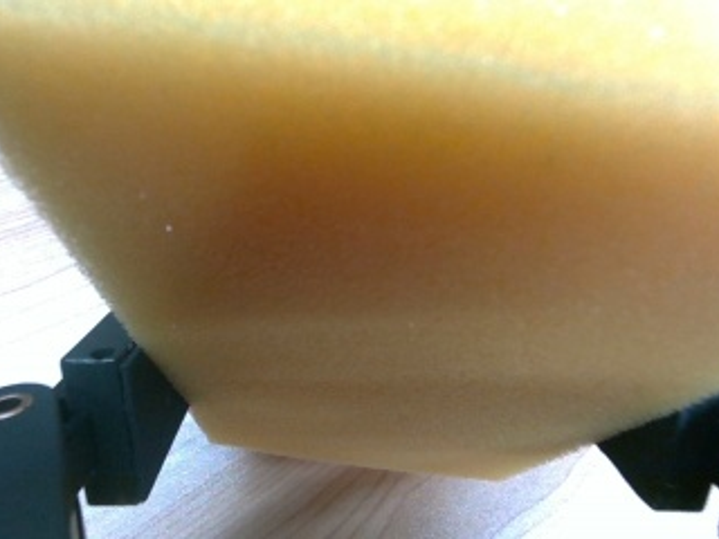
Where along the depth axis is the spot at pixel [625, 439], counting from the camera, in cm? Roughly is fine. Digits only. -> 8
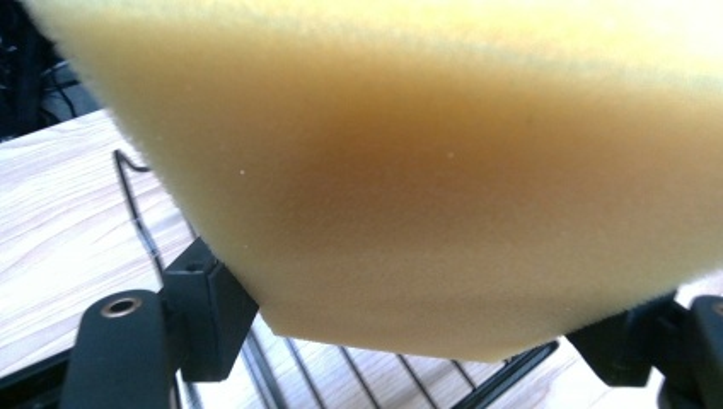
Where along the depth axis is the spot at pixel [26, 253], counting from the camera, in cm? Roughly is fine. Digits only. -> 22
